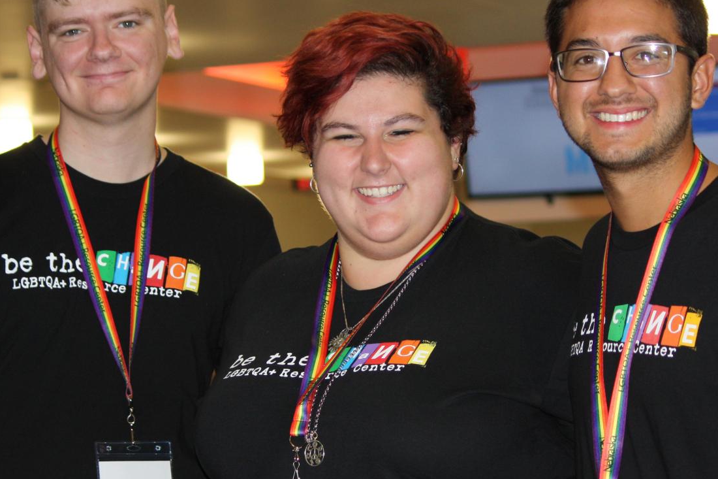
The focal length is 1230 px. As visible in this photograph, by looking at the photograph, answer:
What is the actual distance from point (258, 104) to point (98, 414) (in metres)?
6.68

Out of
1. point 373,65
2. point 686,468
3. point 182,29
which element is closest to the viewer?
point 686,468

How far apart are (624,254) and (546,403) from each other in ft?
0.85

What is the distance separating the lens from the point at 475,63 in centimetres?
743

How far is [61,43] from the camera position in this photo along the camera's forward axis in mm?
2108

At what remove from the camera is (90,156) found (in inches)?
86.0

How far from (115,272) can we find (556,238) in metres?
0.77

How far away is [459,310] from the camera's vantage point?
6.33 ft

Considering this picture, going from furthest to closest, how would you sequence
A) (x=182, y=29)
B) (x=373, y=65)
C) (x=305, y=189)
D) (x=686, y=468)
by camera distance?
(x=305, y=189) → (x=182, y=29) → (x=373, y=65) → (x=686, y=468)

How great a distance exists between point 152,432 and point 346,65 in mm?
696

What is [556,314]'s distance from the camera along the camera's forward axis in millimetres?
1973

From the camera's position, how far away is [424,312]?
1.95 m

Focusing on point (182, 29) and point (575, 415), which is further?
point (182, 29)

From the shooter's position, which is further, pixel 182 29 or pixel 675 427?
pixel 182 29

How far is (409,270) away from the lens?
2.03 meters

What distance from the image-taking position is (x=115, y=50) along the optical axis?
2.10 metres

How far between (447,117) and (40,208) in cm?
71

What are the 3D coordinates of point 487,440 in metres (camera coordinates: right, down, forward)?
(0.19, 0.30, 1.80)

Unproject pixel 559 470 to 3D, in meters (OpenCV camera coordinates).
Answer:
(0.31, 0.36, 1.91)

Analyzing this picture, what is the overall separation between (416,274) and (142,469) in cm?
55

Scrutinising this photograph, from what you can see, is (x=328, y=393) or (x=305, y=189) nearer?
(x=328, y=393)

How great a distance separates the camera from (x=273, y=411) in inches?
77.5

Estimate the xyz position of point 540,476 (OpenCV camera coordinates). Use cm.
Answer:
(28, 36, 187)
